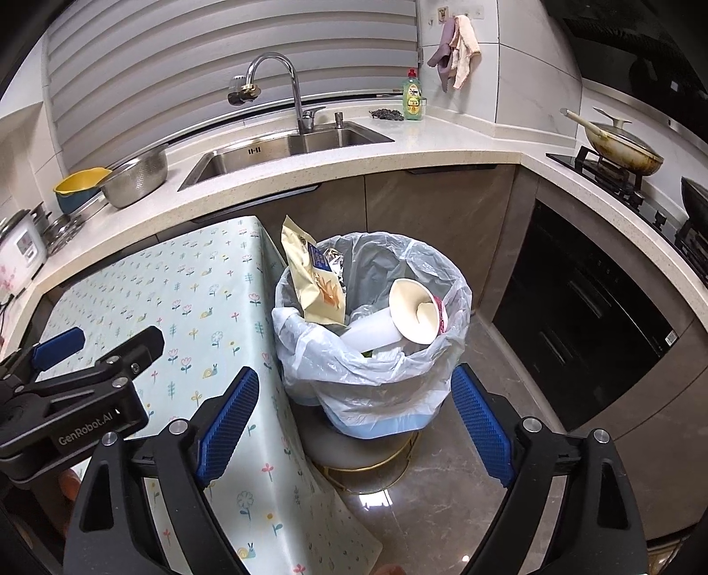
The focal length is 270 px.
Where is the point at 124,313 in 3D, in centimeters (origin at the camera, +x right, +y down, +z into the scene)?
(-39.9, 2.8, 34.8)

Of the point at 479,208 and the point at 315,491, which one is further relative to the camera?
the point at 479,208

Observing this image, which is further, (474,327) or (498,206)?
(474,327)

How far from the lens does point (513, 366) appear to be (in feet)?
3.22

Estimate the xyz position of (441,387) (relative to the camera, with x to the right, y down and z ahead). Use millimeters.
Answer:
(110, 115, 326)

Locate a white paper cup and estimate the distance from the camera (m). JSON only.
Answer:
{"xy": [413, 312], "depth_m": 0.327}

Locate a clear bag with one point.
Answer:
(376, 389)

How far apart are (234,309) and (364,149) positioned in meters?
0.48

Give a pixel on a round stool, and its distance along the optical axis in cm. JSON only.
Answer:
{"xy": [354, 450], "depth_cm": 46.1}

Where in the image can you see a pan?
(620, 146)

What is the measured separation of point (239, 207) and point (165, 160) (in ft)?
1.34

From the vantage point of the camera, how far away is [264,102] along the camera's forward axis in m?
0.84

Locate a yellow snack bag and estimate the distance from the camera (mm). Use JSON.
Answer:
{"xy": [314, 288], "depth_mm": 306}

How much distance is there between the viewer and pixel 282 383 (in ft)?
1.07

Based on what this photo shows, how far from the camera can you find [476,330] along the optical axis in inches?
44.82

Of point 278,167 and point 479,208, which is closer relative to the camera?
point 278,167

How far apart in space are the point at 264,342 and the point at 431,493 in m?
0.81

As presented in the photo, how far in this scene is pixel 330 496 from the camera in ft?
1.12

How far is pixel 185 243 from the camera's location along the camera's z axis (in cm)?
47.9

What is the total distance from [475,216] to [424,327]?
61.8 centimetres

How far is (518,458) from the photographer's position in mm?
61

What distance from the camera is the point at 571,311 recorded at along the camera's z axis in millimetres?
644

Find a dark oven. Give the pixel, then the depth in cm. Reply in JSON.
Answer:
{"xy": [583, 319], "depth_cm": 59.7}
